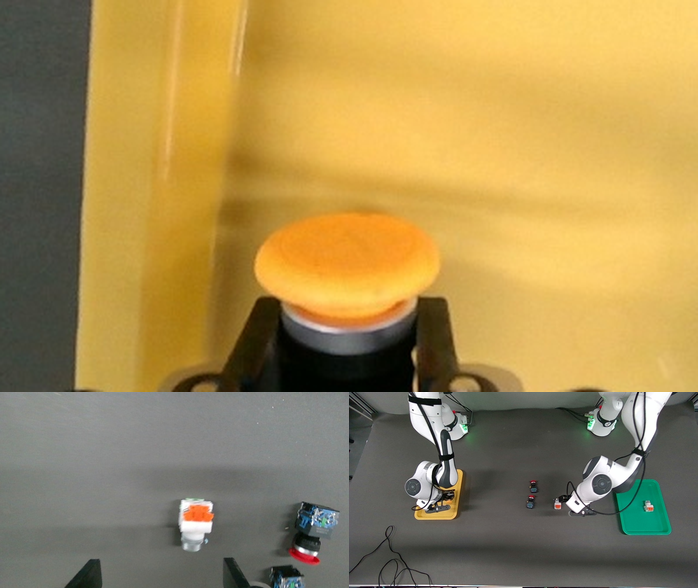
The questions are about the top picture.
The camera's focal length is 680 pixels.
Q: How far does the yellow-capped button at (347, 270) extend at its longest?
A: About 4.0 cm
